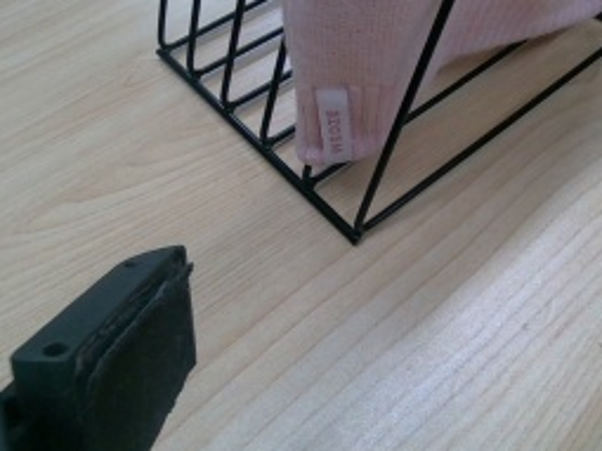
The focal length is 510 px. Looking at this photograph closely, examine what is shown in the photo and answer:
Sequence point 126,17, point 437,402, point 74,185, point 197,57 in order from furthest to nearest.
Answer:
point 126,17, point 197,57, point 74,185, point 437,402

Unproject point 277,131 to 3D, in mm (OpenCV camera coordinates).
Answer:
(-10, -43, 239)

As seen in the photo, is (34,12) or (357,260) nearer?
(357,260)

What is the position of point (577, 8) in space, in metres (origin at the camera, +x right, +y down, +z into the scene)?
(0.118, -0.093, 0.210)

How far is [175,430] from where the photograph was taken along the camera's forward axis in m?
0.167

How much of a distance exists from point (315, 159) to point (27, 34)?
0.212 metres

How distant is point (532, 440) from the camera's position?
15.0cm

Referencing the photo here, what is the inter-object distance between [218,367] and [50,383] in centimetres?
11.7

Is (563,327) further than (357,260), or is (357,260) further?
(357,260)

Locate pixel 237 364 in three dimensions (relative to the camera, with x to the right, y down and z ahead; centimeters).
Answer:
(-2.1, 4.8, 17.8)

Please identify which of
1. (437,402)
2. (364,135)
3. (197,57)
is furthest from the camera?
(197,57)

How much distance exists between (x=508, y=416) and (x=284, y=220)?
0.361ft

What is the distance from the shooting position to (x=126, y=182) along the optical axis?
23.2cm

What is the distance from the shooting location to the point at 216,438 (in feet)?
0.539

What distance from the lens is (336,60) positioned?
158mm

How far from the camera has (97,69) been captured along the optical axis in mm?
280

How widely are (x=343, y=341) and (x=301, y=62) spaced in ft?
0.308

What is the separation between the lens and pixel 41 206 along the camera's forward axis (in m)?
0.230

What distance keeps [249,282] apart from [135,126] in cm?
10.6

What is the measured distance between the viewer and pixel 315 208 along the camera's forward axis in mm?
211

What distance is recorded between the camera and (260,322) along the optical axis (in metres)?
0.185

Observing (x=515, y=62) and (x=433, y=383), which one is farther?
(x=515, y=62)
